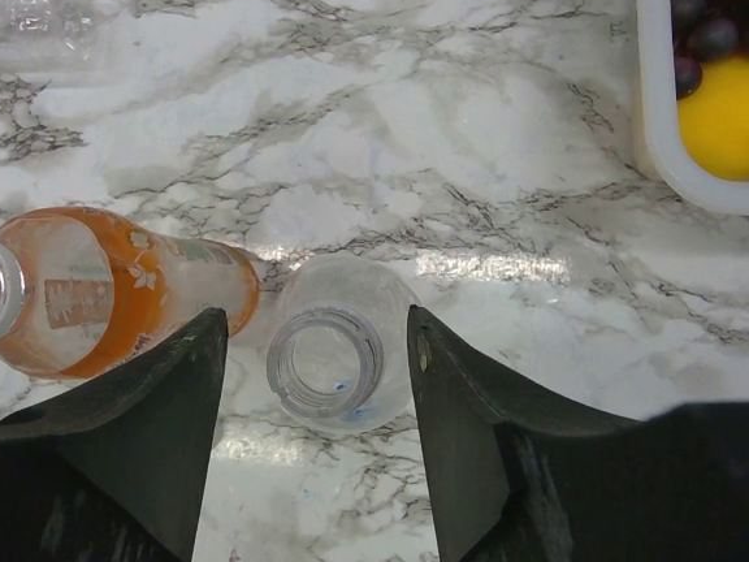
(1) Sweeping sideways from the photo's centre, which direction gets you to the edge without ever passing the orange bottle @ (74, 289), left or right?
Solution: Right
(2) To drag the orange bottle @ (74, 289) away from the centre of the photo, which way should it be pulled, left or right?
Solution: Left
